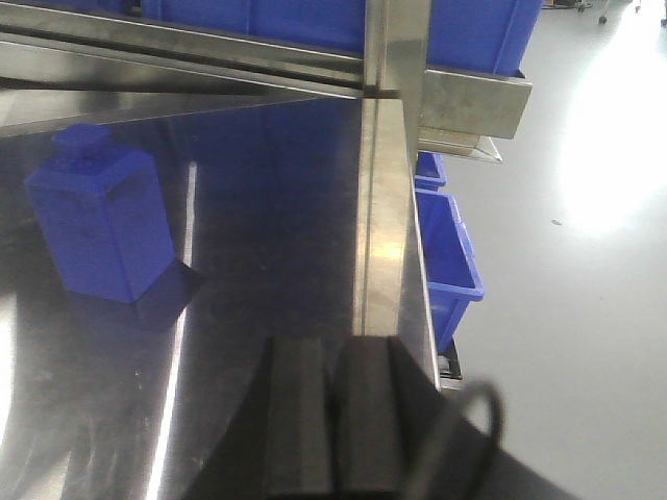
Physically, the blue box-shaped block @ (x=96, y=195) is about 9.5 cm in length.
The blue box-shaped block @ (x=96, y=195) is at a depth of 24.3 cm.
